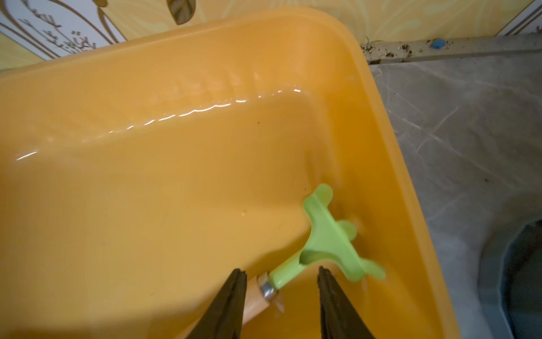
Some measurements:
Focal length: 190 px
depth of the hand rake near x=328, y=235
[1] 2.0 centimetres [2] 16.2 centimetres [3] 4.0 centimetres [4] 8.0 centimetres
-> 2
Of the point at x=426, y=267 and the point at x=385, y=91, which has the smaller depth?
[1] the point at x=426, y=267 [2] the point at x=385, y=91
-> 1
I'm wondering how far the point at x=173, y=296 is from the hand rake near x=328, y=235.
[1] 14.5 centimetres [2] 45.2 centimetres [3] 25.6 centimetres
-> 1
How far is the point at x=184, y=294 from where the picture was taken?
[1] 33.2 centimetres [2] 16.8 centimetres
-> 2
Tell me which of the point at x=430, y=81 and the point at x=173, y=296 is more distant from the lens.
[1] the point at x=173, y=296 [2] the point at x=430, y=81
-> 2
